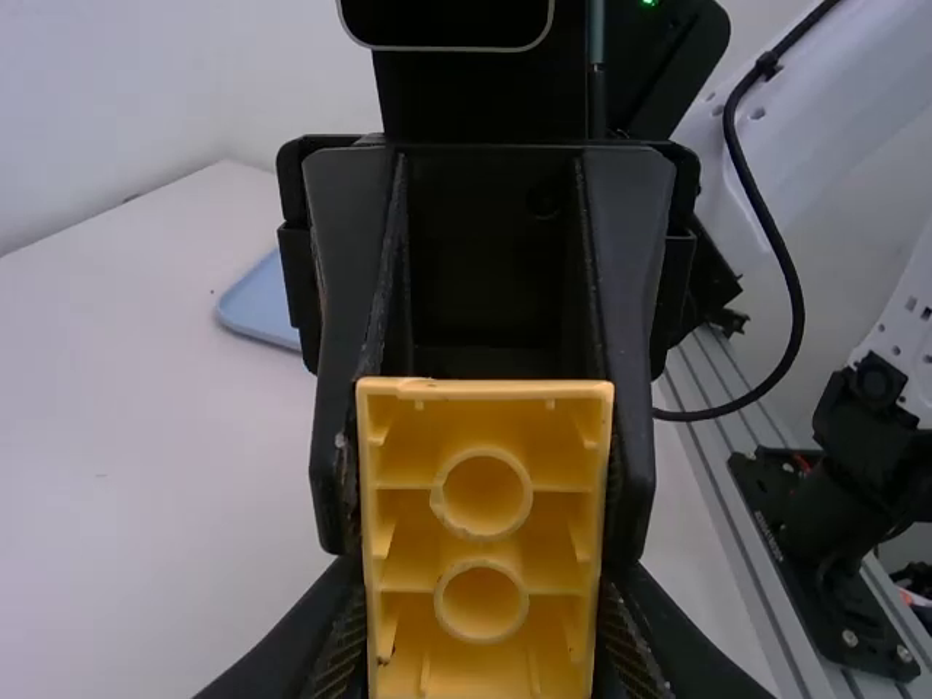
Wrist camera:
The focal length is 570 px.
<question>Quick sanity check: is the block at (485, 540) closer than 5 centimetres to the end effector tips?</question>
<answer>yep</answer>
